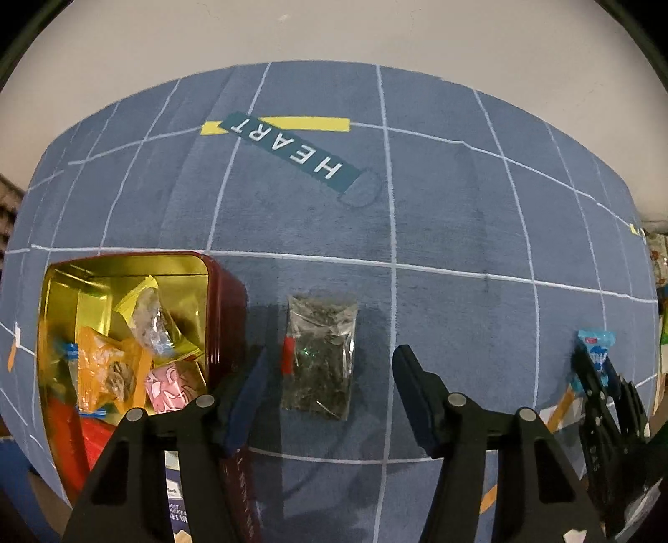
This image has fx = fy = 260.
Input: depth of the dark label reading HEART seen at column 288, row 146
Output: Around 7.1 in.
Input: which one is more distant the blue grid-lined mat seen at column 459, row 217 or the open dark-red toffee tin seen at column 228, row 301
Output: The blue grid-lined mat is the more distant one.
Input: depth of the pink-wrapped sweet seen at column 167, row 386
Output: That's 4.4 in.
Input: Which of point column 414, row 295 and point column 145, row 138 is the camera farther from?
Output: Point column 145, row 138 is the farther one.
